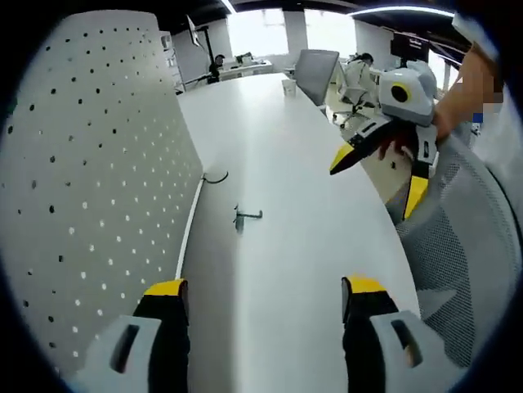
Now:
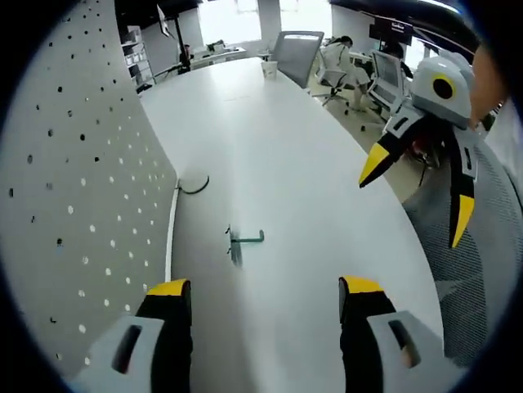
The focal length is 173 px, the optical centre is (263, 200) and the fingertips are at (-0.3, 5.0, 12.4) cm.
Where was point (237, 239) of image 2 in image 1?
[242, 213]
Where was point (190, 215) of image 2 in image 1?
[210, 199]
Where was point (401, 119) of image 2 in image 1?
[370, 124]
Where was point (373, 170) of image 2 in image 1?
[340, 161]
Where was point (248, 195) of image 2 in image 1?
[256, 185]
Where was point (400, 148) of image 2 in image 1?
[370, 150]
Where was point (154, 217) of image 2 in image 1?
[177, 203]
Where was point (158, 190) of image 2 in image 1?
[183, 180]
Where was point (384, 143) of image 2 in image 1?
[352, 142]
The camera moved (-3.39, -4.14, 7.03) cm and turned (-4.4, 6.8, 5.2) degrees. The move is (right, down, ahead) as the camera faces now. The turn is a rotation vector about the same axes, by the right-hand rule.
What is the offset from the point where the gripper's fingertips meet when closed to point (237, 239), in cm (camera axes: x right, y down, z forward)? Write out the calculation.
Match in image 1: (242, 213)
Lens distortion: small
With the camera's turn undone = (242, 213) rotated by (4.4, -6.8, -5.2) degrees = (222, 203)
Shift in y = 203 - 239 = -36 px
Pixels from centre = 203 - 200 = 3 px
Depth = (focal length × move down - pixels from centre × move ahead) / shift = (173 × (-4.14) - 3 × 7.03) / (-36) = (-716.22 - 21.09) / (-36) = -737.31 / (-36) = 20.5 cm
Right of the camera = (x - centre x) × depth / focal length = (237 - 263) × 20.5 / 173 = -3.1 cm
Down from the camera = (y - centre y) × depth / focal length = (239 - 200) × 20.5 / 173 = 4.6 cm
Offset = (right, down, depth) - fingertips = (-3.1, 4.6, 20.5) - (-0.3, 5.0, 12.4) = (-2.8, -0.4, 8.1) cm
Would closing now pinch that exact spot? no
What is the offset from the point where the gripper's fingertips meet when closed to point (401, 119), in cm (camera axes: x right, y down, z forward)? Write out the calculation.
Match in image 1: (370, 124)
Lens distortion: too large to triangulate
Estimated depth ≈ 13.4 cm
Right of the camera ≈ 15.7 cm
Down from the camera ≈ -9.1 cm
Offset = (right, down, depth) - fingertips = (15.7, -9.1, 13.4) - (-0.3, 5.0, 12.4) = (16.0, -14.1, 1.0) cm
Would closing now pinch that exact spot? no
